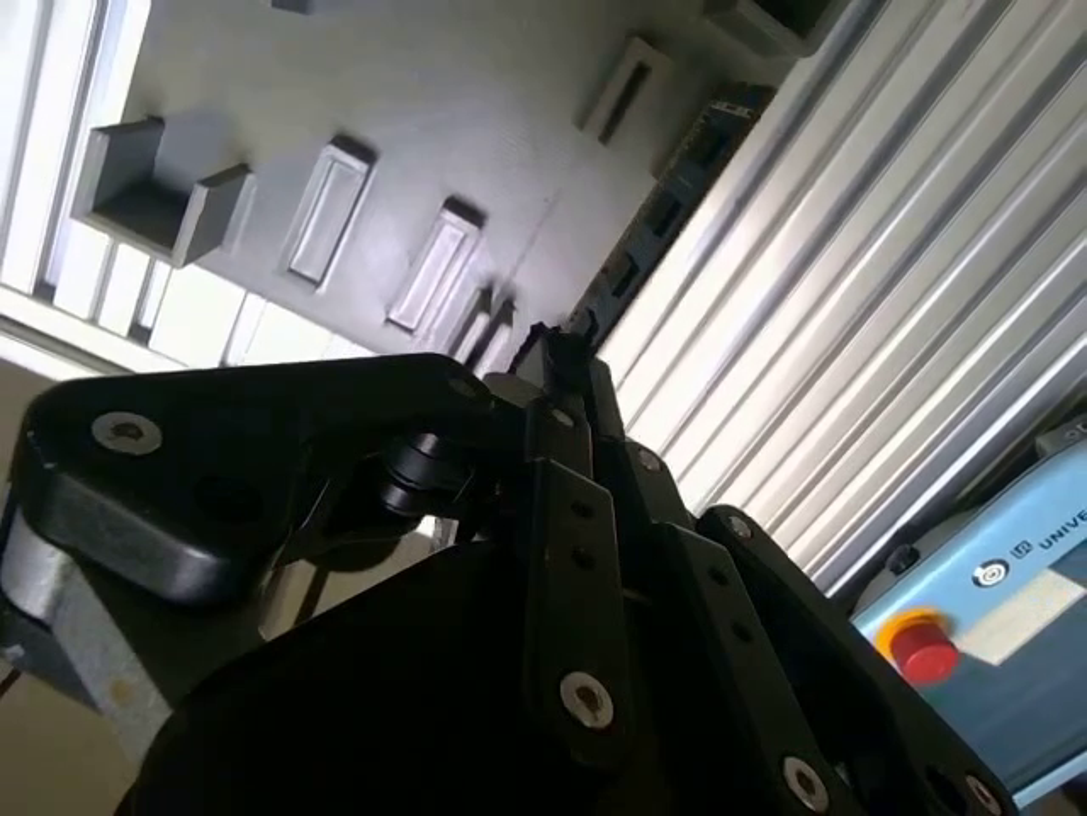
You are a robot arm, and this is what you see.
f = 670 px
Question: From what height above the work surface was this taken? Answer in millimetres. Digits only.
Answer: 274

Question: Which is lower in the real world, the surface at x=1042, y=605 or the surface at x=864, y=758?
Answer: surface at x=1042, y=605

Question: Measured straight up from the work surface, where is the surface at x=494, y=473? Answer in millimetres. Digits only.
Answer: 183

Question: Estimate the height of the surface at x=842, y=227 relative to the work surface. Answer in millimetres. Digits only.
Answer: 0

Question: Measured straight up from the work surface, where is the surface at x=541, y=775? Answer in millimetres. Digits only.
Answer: 239

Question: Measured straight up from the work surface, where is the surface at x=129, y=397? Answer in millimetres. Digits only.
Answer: 205

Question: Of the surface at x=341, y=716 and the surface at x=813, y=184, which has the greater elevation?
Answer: surface at x=341, y=716

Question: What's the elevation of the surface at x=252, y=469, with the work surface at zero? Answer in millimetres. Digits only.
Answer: 210

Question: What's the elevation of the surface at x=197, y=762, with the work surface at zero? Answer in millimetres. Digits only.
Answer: 241

